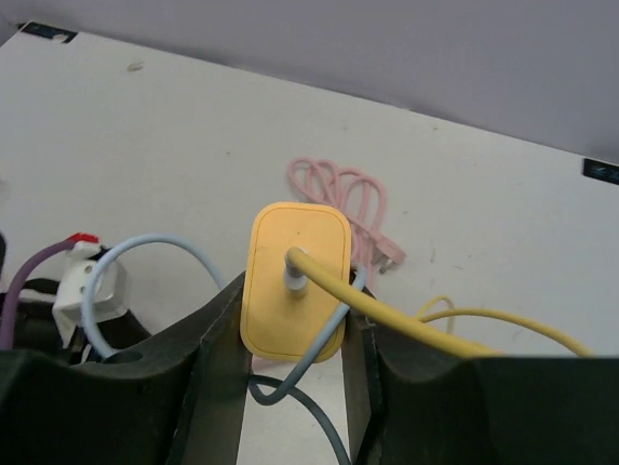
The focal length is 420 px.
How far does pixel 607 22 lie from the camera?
1.474 feet

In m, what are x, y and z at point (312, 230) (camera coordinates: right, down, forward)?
(0.001, 0.000, 0.117)

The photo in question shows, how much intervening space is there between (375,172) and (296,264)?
0.506 m

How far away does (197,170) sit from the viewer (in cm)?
60.4

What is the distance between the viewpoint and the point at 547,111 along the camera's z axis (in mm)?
564

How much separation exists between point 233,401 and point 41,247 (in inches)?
21.82

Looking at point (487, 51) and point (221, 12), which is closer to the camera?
point (487, 51)

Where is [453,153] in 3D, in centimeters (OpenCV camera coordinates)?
(20.5, -11.3, 59.9)

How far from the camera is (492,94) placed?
575 mm

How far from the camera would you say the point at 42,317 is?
358 mm

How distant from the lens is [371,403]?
70mm

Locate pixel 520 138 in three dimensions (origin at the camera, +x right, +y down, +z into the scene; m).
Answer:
(0.309, -0.137, 0.612)

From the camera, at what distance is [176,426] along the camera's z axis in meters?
0.065

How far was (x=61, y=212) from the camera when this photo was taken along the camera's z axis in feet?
1.900

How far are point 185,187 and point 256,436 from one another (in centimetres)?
33.6

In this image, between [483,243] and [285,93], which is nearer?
[483,243]

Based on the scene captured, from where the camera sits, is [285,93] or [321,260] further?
[285,93]

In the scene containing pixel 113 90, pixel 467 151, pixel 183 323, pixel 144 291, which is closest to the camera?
pixel 183 323

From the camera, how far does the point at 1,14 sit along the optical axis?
2.668 feet

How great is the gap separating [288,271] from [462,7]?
512 mm

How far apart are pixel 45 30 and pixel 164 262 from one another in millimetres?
570

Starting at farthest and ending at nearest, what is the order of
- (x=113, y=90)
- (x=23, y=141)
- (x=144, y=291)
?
(x=113, y=90) > (x=23, y=141) > (x=144, y=291)

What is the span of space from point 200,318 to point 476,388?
0.078m
